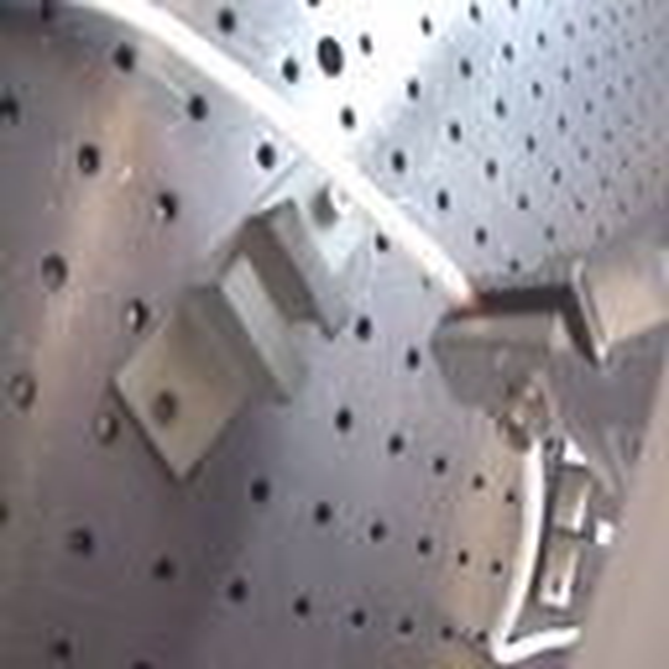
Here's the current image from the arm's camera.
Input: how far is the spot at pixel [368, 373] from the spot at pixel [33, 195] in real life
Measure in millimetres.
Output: 114
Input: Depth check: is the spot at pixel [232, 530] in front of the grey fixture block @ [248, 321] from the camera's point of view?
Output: no
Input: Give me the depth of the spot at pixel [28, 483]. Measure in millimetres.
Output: 124
